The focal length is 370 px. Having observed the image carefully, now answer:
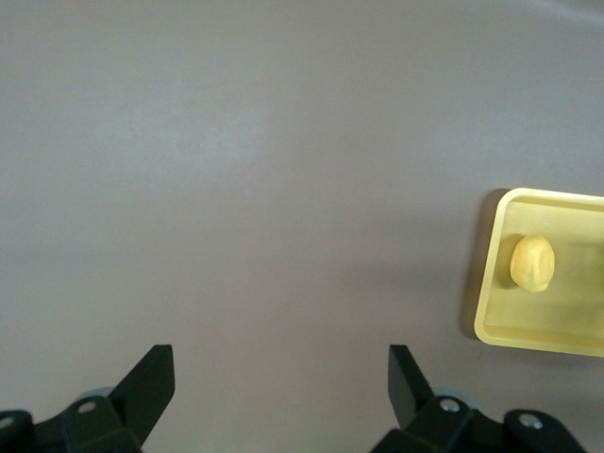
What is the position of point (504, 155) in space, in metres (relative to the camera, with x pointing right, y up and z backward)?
(0.320, 0.121, -0.582)

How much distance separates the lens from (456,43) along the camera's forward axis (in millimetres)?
559

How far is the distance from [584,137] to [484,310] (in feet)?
1.036

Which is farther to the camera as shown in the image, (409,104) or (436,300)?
(436,300)

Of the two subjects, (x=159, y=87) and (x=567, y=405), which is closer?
(x=159, y=87)

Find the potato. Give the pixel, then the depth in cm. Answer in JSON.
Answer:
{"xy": [532, 262], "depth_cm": 57.0}

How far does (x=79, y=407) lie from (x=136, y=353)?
0.620 metres

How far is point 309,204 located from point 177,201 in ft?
0.719

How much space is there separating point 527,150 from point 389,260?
0.281 m

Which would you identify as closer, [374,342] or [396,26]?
[396,26]

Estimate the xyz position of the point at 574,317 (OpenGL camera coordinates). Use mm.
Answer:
(462, -149, -621)

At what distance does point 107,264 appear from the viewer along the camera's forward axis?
0.631 meters

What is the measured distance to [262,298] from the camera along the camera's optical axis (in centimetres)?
63.0

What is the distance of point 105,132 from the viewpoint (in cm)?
59.7

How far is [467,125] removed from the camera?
0.577 m

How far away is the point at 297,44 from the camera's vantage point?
568mm

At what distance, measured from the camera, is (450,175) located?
23.22 inches

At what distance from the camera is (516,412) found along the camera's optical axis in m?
0.101

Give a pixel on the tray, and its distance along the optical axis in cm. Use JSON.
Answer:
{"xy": [491, 283], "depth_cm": 59.5}
